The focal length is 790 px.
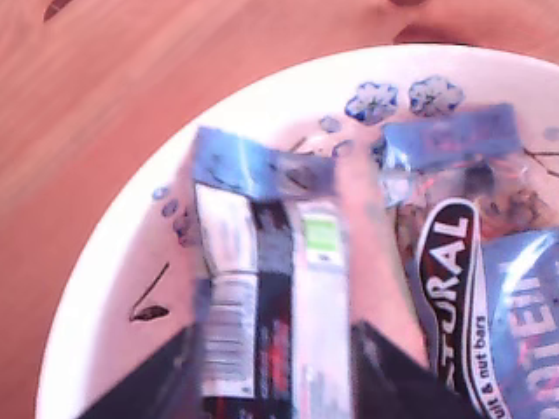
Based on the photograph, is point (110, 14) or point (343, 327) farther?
point (110, 14)

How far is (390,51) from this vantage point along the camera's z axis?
0.221m

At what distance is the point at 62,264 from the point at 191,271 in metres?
0.046

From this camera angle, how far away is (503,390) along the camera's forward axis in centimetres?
19.8

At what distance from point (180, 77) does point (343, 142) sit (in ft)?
0.213

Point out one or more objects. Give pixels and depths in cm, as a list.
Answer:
- plate [100, 308]: 21.3 cm

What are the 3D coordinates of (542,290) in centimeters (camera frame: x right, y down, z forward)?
(6.7, 2.1, 20.5)

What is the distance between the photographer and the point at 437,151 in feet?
0.733

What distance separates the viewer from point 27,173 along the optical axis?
25.7 cm

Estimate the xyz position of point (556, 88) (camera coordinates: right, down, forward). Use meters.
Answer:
(0.075, -0.033, 0.217)

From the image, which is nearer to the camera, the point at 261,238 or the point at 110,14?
the point at 261,238

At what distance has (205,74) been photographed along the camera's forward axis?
10.35 inches

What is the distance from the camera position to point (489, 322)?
0.662 feet

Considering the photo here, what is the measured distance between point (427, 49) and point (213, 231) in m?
0.079

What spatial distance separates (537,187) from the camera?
230 mm

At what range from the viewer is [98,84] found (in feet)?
0.869

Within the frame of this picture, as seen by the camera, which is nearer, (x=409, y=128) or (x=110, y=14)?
(x=409, y=128)

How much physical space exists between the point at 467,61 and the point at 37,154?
14.0 cm
